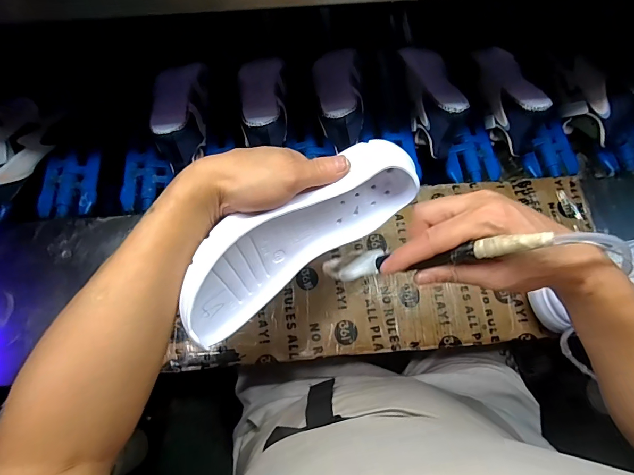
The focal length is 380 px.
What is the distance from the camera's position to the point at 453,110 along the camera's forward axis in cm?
58.9

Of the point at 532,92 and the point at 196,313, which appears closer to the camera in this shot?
the point at 196,313

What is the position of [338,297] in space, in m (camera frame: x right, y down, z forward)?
(0.030, 0.087, 0.554)

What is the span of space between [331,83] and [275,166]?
385 millimetres

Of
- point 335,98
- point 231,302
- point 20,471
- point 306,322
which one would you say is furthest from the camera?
point 335,98

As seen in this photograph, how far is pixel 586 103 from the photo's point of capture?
66.0 cm

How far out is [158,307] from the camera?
0.29 meters

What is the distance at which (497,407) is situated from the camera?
1.919ft

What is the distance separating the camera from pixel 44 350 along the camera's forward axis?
268 mm

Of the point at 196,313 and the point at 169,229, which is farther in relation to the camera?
the point at 196,313

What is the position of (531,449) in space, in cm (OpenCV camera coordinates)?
(15.3, 15.2, 27.4)

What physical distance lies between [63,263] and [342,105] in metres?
0.49

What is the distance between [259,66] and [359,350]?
50.9 centimetres

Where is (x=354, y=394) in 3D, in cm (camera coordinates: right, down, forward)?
(4.3, 18.1, 44.2)

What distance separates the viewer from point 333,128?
0.59m

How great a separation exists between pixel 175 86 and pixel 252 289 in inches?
17.40

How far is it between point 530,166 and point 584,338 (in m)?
0.43

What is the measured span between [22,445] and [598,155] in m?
0.89

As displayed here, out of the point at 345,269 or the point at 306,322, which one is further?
the point at 306,322

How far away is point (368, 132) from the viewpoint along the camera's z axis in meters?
0.68

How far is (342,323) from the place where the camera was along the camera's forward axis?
54.2 cm

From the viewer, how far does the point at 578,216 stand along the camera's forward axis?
600 millimetres

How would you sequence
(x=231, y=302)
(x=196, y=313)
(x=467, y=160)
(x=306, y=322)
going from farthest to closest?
(x=467, y=160) > (x=306, y=322) > (x=231, y=302) > (x=196, y=313)
